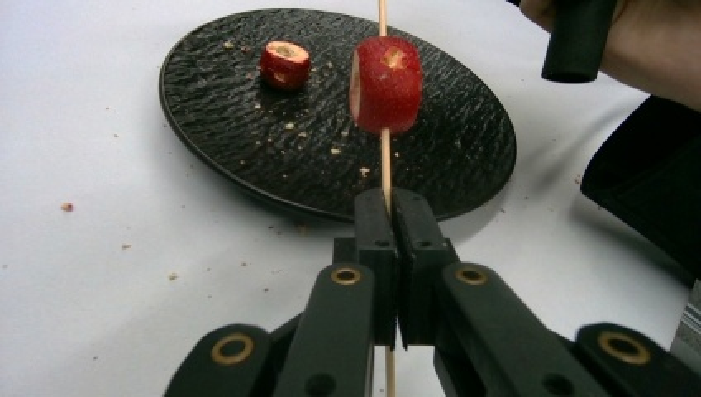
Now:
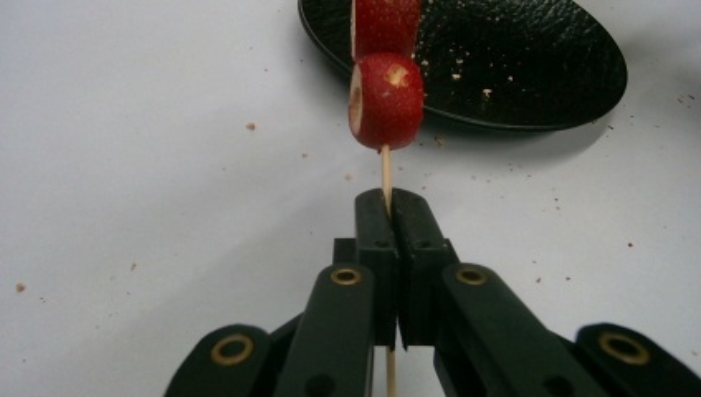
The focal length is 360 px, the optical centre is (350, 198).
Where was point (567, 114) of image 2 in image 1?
[445, 202]
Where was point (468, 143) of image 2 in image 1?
[337, 229]
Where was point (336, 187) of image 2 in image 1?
[152, 289]
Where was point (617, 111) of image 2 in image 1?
[512, 191]
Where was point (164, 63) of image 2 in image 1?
out of view
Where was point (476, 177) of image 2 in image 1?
hidden
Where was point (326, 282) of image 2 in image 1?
on the gripper
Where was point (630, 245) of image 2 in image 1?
hidden
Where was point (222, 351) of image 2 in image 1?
on the gripper
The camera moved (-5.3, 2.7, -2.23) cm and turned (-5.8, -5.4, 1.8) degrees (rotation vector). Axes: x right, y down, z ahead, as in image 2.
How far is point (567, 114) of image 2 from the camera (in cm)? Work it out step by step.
Same point in image 1: (445, 202)
Lens distortion: small
Without the rotation = (445, 202) rotated by (5.8, 5.4, -1.8) degrees = (482, 161)
Disparity in x = 482 - 567 = -85 px
Pixels from centre = 482 - 350 = 132 px
Depth = (focal length * move right - pixels from centre * move ahead) / disparity = (360 * (-5.3) - 132 * (-2.23)) / (-85) = (-1908 - (-294.36)) / (-85) = -1613.64 / (-85) = 19.0 cm
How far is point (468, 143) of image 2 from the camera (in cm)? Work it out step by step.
Same point in image 1: (337, 229)
Lens distortion: small
Without the rotation = (337, 229) rotated by (5.8, 5.4, -1.8) degrees = (371, 192)
Disparity in x = 371 - 468 = -97 px
Pixels from centre = 371 - 350 = 21 px
Depth = (focal length * move right - pixels from centre * move ahead) / disparity = (360 * (-5.3) - 21 * (-2.23)) / (-97) = (-1908 - (-46.83)) / (-97) = -1861.17 / (-97) = 19.2 cm
